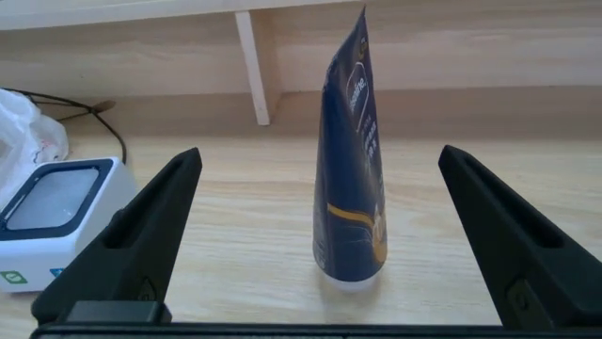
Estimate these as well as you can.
depth reading for point [581, 256]: 0.071 metres
the upright tube at [350, 207] range from camera: 0.166 metres
closer: point [270, 176] or point [209, 64]: point [270, 176]
farthest of point [308, 201] and point [194, 172]: point [308, 201]
point [308, 201] to the upright tube at [350, 207] straight line: 0.174 metres
distance from camera to point [79, 182]: 0.303 metres
point [552, 139] observed depth: 0.365 metres
